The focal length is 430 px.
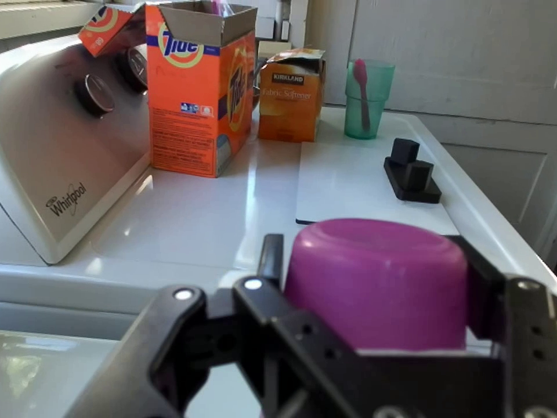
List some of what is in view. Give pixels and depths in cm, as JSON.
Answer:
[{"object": "cup", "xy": [376, 290], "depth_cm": 12.2}, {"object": "Tide box", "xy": [198, 104], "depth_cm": 57.1}]

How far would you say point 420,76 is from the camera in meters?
1.192

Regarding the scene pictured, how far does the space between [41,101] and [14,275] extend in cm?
18.2

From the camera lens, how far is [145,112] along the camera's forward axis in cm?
66.6

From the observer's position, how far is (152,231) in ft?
1.558

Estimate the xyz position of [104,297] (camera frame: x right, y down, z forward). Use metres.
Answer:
(-0.163, 0.083, 0.401)

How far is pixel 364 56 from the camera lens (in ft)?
3.859

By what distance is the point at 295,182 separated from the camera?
62.7 cm

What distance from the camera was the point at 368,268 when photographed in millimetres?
123

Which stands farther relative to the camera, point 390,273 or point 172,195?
point 172,195

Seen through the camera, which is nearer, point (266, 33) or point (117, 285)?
point (117, 285)

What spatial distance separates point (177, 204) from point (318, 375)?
47.6cm

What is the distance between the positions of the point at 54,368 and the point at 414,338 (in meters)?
0.274

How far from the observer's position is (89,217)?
1.493ft

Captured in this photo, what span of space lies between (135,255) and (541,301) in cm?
38.6

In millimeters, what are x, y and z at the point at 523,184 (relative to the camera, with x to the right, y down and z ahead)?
(765, -75, 1324)

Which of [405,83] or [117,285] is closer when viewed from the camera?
[117,285]

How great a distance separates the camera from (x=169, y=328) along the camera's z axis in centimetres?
10.1
